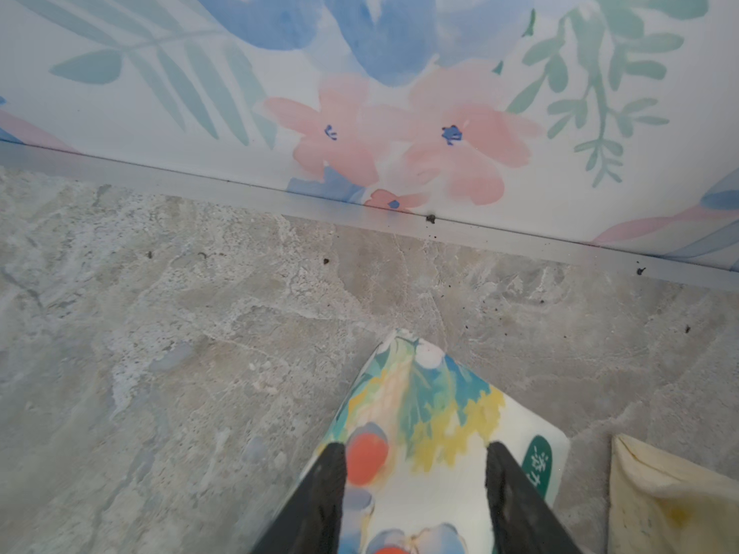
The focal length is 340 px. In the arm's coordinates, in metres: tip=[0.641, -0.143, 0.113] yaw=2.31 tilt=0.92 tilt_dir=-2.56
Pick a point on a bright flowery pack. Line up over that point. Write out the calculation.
Bright flowery pack: at (427, 401)
Where the gripper would land: (401, 451)
Gap right in the image ≈ 0.010 m
Gap up in the image ≈ 0.015 m
Image right, in the arm's axes = (cos(yaw), sin(yaw)) = (cos(2.31), sin(2.31)) = (-0.674, 0.739)
Image up, in the arm's axes = (-sin(yaw), cos(yaw)) = (-0.739, -0.674)
Move = gap right × image right + gap up × image up = 0.010 × (-0.674, 0.739) + 0.015 × (-0.739, -0.674) = (-0.018, -0.003) m
New position = tip + move = (0.641, -0.143) + (-0.018, -0.003) = (0.623, -0.146) m
Distance to move = √((-0.018)² + (-0.003)²) = 0.018 m
Lined up to begin with (within 0.02 m)? 0.018 < 0.02, so yes
